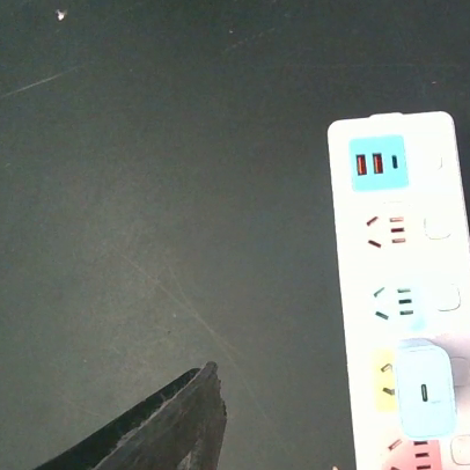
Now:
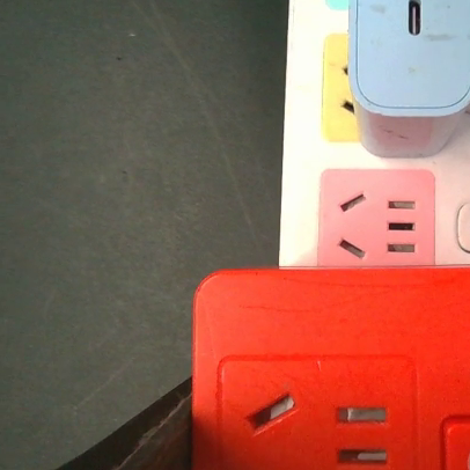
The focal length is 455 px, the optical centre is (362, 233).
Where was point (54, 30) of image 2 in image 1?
[127, 323]
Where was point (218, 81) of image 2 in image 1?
[233, 338]
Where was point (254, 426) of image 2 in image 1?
moved
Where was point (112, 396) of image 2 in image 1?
out of view
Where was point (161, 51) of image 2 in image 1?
[195, 325]
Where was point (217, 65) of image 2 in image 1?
[230, 328]
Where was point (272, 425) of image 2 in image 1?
out of view
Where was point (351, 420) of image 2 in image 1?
out of view
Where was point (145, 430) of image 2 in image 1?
on the gripper
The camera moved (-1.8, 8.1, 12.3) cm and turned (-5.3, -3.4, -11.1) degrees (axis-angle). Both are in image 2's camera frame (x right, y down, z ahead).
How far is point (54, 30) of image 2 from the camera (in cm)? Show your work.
Same point in image 1: (127, 323)
Lens distortion: small
Corrected for the turn = (127, 323) rotated by (5.3, 3.4, 11.1) degrees = (154, 236)
Parallax in y = 236 - 30 = 206 px
Pixels from centre = 236 - 233 = 3 px
Depth = (focal length × move down - pixels from centre × move ahead) / parallax = (455 × 8.1 - 3 × 12.3) / 206 = (3685.5 - 36.9) / 206 = 3648.6 / 206 = 17.7 cm
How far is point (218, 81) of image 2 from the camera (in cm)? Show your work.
Same point in image 1: (233, 338)
Lens distortion: small
Corrected for the turn = (233, 338) rotated by (5.3, 3.4, 11.1) degrees = (250, 270)
Parallax in y = 270 - 81 = 189 px
Pixels from centre = 270 - 233 = 37 px
Depth = (focal length × move down - pixels from centre × move ahead) / parallax = (455 × 8.1 - 37 × 12.3) / 189 = (3685.5 - 455.1) / 189 = 3230.4 / 189 = 17.1 cm
